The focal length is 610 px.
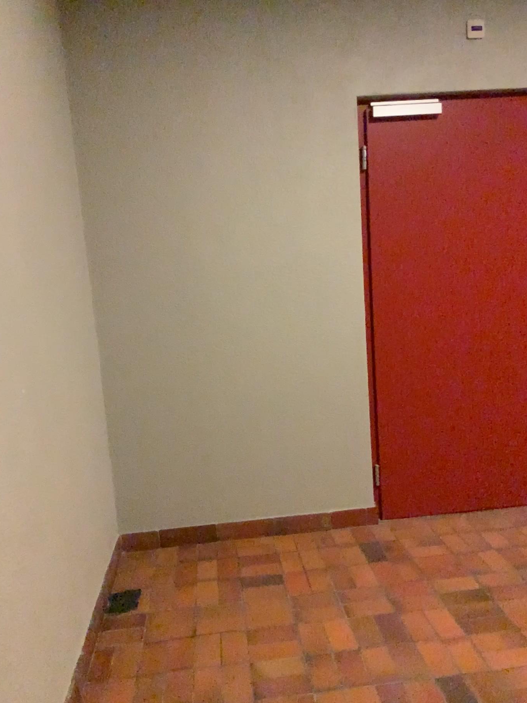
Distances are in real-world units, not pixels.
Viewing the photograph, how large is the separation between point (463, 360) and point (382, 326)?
484 millimetres

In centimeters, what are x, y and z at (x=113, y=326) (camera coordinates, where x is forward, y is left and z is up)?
(303, 74, 13)

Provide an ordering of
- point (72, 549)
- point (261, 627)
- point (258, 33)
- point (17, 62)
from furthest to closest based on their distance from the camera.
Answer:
point (258, 33) → point (261, 627) → point (72, 549) → point (17, 62)

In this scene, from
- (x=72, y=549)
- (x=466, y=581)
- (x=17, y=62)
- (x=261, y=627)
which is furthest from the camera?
(x=466, y=581)

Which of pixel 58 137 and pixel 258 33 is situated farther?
pixel 258 33

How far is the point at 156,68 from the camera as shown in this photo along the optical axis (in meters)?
2.88

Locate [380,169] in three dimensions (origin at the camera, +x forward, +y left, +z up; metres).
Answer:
(3.08, -0.58, 0.91)

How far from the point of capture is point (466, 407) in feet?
10.8

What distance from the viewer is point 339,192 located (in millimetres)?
3037

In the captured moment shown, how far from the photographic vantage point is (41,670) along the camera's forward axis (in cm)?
178

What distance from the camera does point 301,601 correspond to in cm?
259

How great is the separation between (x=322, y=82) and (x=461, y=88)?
69 cm

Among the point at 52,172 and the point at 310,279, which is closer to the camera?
the point at 52,172

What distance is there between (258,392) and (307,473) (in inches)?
20.1

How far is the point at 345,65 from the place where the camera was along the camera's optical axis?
2959 mm

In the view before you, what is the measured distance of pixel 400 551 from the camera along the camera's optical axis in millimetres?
2968

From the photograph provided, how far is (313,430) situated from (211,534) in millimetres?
762

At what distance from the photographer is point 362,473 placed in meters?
3.27

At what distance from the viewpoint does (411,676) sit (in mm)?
2088

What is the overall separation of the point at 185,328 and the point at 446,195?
1.48 metres

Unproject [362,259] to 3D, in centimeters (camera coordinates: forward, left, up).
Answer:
(311, -50, 47)

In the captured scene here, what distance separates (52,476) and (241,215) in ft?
5.17
